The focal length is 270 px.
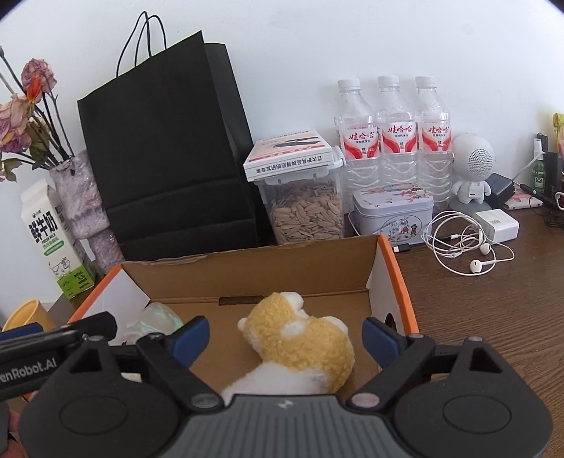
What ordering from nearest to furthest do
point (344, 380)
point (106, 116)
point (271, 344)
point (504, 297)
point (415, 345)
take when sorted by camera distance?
point (415, 345)
point (344, 380)
point (271, 344)
point (504, 297)
point (106, 116)

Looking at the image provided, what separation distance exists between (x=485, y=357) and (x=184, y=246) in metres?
0.407

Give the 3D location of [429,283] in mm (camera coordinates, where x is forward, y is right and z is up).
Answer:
(271, 167, -58)

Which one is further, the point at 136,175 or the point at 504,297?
the point at 136,175

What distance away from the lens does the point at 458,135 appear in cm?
37.3

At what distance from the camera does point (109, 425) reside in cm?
3.7

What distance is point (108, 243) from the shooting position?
43.8 cm

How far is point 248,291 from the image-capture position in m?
0.308

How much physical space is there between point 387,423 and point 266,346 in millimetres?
157

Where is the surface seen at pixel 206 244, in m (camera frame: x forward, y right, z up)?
(0.401, -0.114, -0.023)

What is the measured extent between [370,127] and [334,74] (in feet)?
0.339

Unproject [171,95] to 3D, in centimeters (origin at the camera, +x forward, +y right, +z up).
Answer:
(30.7, -14.4, 17.9)

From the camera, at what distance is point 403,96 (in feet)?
1.181

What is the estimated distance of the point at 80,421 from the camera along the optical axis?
1.36 inches

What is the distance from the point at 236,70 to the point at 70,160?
12.33 inches

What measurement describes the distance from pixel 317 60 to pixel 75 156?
42.3cm

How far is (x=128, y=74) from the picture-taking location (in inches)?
11.89

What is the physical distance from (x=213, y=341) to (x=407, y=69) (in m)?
0.475

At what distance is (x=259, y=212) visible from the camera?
38.7 centimetres

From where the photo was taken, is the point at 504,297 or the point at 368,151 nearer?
the point at 504,297

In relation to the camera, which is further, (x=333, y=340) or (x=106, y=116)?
(x=106, y=116)

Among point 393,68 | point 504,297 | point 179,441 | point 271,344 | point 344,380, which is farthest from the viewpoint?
point 393,68

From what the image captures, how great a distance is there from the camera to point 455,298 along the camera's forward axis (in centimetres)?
24.0
